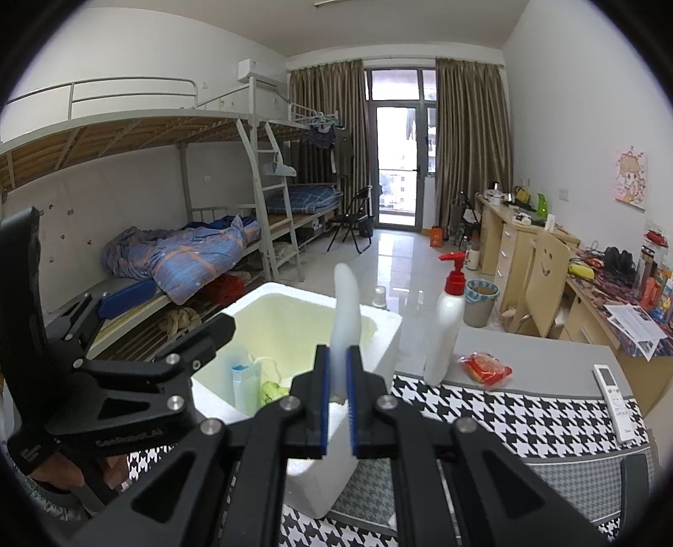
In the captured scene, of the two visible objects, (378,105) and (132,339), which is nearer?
(132,339)

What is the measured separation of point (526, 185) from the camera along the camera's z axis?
2.238 metres

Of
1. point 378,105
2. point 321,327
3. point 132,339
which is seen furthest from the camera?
point 378,105

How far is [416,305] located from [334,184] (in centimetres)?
243.6

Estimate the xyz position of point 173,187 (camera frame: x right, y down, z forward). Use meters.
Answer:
(-1.636, -0.989, 2.057)

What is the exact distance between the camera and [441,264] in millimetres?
2672

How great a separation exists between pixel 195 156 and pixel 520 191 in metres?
3.558

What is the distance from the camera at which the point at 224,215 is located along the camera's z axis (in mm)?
2492

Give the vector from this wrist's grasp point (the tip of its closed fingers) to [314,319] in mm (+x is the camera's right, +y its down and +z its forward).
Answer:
(-26, 0, 154)

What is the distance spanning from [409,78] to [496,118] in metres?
1.412

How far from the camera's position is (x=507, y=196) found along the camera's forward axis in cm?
225.3

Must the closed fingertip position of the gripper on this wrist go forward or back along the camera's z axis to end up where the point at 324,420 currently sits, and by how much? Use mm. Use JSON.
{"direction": "back", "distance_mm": 55}

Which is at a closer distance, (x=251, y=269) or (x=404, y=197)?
(x=251, y=269)

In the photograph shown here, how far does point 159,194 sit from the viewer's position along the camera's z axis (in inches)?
75.43

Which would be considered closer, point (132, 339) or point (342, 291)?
point (342, 291)

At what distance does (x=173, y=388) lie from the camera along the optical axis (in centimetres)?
8.5

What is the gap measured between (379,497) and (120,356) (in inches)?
72.76

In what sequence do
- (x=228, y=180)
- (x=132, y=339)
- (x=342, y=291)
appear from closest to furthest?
(x=342, y=291), (x=132, y=339), (x=228, y=180)

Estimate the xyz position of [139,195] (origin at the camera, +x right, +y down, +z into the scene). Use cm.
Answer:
(-178.5, -81.6, 170.2)

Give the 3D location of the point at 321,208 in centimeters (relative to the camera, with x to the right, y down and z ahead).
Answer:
(-20.4, -100.8, 322.8)

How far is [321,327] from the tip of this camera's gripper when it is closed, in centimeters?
15.4

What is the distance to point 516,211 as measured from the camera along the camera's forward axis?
189.2 centimetres

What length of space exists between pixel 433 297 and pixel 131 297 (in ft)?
6.991

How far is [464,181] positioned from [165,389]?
3.832m

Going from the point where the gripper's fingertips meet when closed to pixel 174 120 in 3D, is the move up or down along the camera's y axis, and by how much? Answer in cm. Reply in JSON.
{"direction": "up", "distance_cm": 110.7}

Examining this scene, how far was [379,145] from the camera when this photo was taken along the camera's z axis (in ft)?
11.369

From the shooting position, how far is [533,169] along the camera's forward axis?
197.7cm
